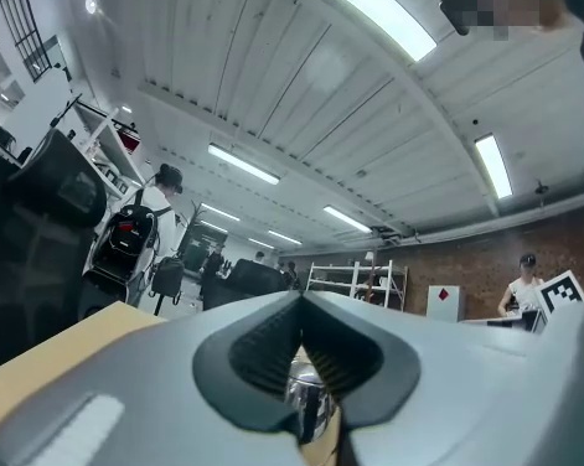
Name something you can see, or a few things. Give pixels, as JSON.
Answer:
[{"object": "kettle", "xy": [308, 391]}]

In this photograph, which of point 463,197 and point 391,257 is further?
point 391,257

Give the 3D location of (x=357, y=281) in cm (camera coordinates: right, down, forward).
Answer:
(121.2, 93.8, 337.4)

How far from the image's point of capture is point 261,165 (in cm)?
228.9

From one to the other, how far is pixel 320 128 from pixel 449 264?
8.377 ft

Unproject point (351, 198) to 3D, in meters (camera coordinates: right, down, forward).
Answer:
(0.782, -0.439, 2.346)

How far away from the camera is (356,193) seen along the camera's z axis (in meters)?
2.371

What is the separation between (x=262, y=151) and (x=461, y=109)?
184.2cm

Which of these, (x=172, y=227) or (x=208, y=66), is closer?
(x=172, y=227)

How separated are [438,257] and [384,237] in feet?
3.051

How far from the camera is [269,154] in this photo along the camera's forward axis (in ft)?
6.170

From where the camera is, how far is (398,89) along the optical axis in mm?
943

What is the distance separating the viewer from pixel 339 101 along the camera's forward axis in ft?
3.901

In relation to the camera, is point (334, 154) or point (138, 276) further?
point (334, 154)

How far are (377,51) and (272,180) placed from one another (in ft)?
5.291

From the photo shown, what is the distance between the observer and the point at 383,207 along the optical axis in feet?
8.130

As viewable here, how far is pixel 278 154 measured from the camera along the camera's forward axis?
1.928m

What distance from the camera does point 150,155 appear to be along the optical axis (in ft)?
8.149
